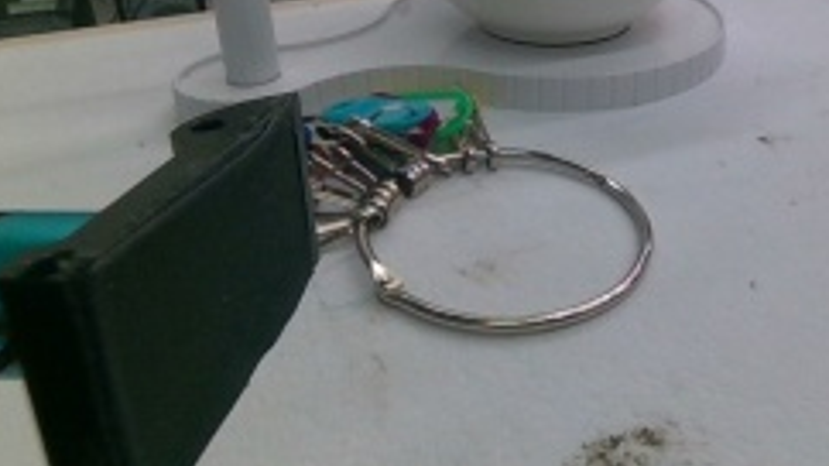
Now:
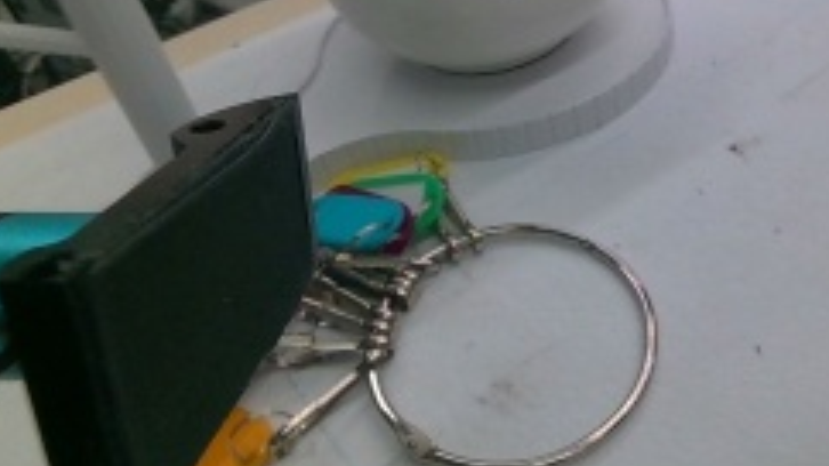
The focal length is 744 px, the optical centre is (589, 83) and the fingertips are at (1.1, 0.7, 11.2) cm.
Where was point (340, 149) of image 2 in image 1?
[386, 68]
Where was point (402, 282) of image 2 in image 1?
[414, 168]
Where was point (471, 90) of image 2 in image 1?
[520, 51]
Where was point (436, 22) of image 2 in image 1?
out of view
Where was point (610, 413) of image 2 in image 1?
[586, 299]
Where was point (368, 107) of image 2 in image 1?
[421, 47]
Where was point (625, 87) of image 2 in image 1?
[668, 72]
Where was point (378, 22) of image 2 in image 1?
out of view
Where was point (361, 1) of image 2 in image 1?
out of view
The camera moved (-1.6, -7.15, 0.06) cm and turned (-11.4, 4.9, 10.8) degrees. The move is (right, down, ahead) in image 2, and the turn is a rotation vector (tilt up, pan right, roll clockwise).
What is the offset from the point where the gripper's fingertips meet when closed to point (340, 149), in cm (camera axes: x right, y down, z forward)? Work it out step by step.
In image 1: (386, 68)
Lens distortion: small
Without the rotation = (386, 68) rotated by (11.4, -4.9, -10.8) degrees = (298, -37)
Disparity in y = -37 - 149 = -186 px
Pixels from centre = -37 - 83 = -120 px
Depth = (focal length × move down - pixels from centre × move ahead) / disparity = (744 × (-7.15) - (-120) × 0.06) / (-186) = (-5319.6 - (-7.2)) / (-186) = -5312.4 / (-186) = 28.6 cm
Right of the camera = (x - centre x) × depth / focal length = (340 - 589) × 28.6 / 744 = -9.6 cm
Down from the camera = (y - centre y) × depth / focal length = (149 - 83) × 28.6 / 744 = 2.5 cm
From the fingertips = (right, down, depth) - fingertips = (-9.6, 2.5, 28.6) - (1.1, 0.7, 11.2) = (-10.7, 1.8, 17.4) cm
Would the fingertips close on that exact spot? no
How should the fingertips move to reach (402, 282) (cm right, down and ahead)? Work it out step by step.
In image 1: (414, 168)
Lens distortion: small
Without the rotation = (414, 168) rotated by (11.4, -4.9, -10.8) degrees = (353, 58)
Disparity in y = 58 - 282 = -224 px
Pixels from centre = 58 - 83 = -25 px
Depth = (focal length × move down - pixels from centre × move ahead) / disparity = (744 × (-7.15) - (-25) × 0.06) / (-224) = (-5319.6 - (-1.5)) / (-224) = -5318.1 / (-224) = 23.7 cm
Right of the camera = (x - centre x) × depth / focal length = (402 - 589) × 23.7 / 744 = -6.0 cm
Down from the camera = (y - centre y) × depth / focal length = (282 - 83) × 23.7 / 744 = 6.3 cm
From the fingertips = (right, down, depth) - fingertips = (-6.0, 6.3, 23.7) - (1.1, 0.7, 11.2) = (-7.1, 5.6, 12.5) cm
Would the fingertips close on that exact spot? no
